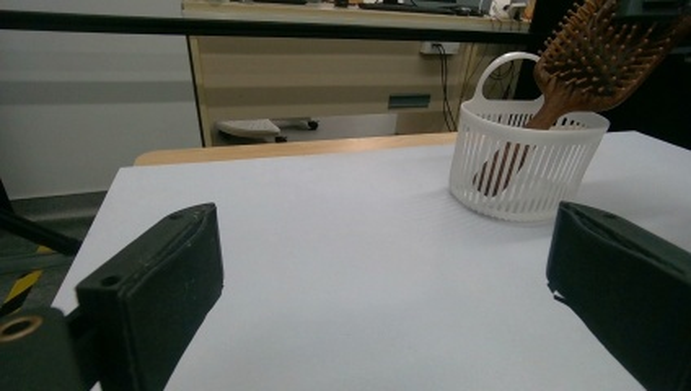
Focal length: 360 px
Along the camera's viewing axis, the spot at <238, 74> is 133 cm out.
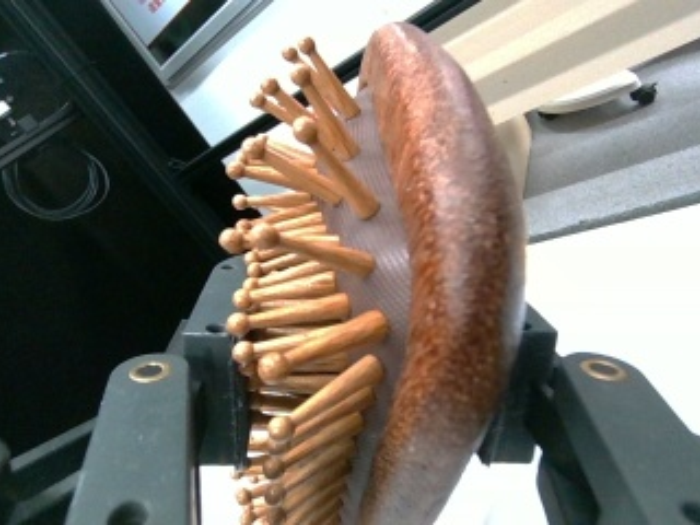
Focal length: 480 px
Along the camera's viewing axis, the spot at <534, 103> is 124 cm out.
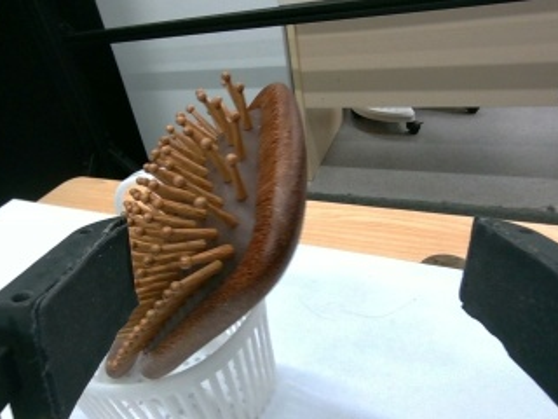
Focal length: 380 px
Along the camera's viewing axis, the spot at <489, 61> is 112 cm out.
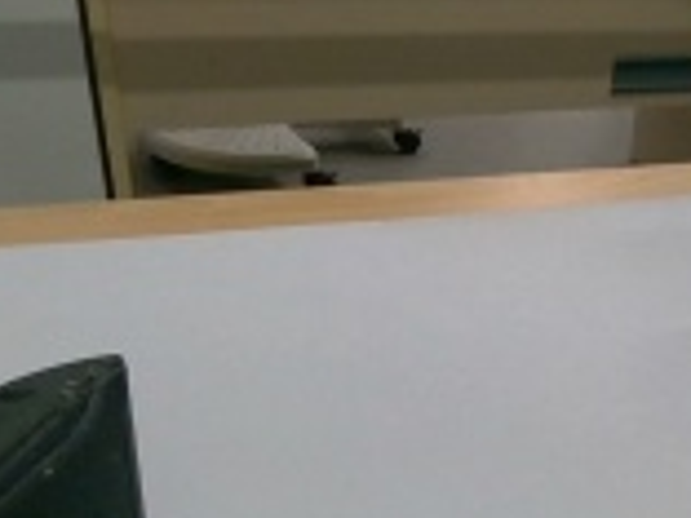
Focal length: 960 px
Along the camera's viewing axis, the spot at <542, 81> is 155 cm out.
